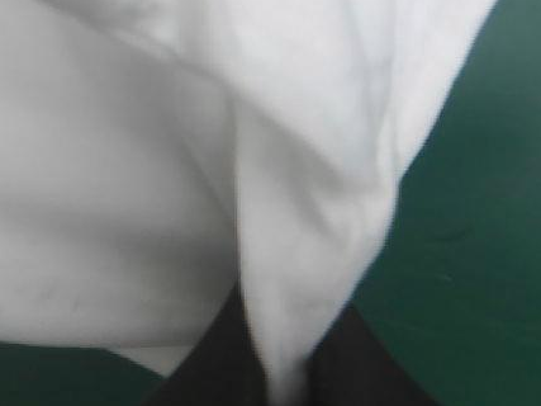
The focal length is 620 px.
The photo places pixel (465, 67) at a depth of 11.9 cm.
The additional distance from the camera to pixel (104, 283), beyond pixel (352, 335), is 4.4 cm.
Pixel (508, 331) sits 14.6 cm from the camera.
Pixel (407, 300) is at a depth of 14.5 cm.
Along the camera's viewing axis, pixel (511, 383) is 15.3 cm out.
Judging by eye, pixel (194, 301) is 14.0 cm from the camera.
